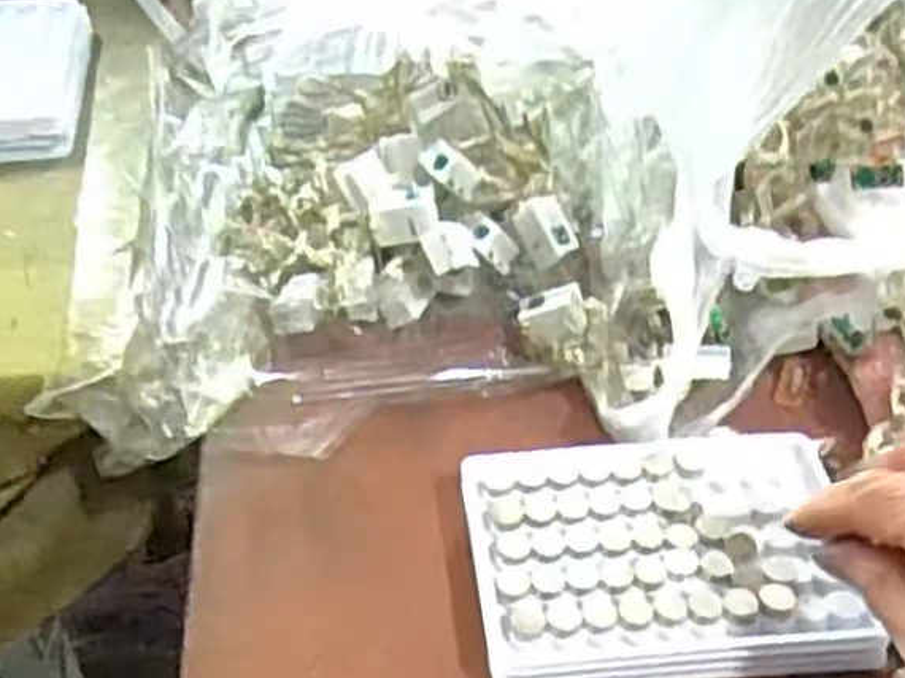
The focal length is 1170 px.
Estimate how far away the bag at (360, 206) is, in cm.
50.8
